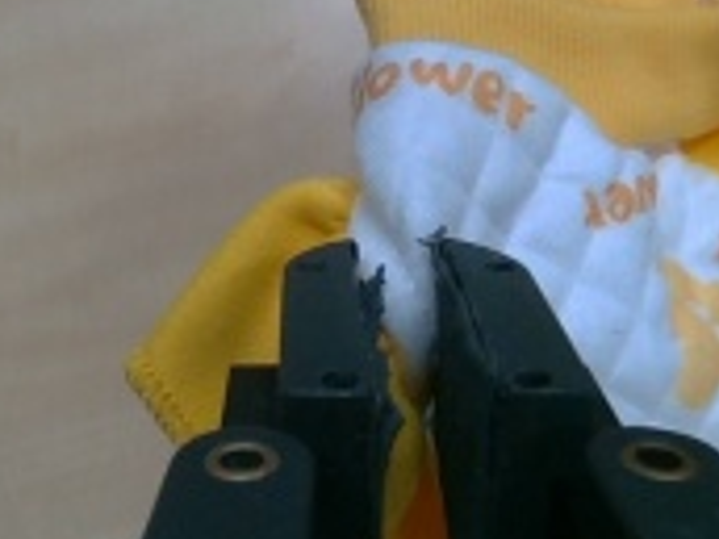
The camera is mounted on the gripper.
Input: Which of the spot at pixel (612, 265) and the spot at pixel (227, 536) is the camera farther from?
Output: spot at pixel (612, 265)
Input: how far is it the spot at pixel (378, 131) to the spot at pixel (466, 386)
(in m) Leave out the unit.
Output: 0.037
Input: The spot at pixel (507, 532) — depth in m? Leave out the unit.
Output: 0.079
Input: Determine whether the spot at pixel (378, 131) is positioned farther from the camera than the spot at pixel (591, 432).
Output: yes
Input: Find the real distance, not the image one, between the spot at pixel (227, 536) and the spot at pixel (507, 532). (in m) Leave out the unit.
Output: 0.028
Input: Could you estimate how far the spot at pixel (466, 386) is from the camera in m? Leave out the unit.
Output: 0.085
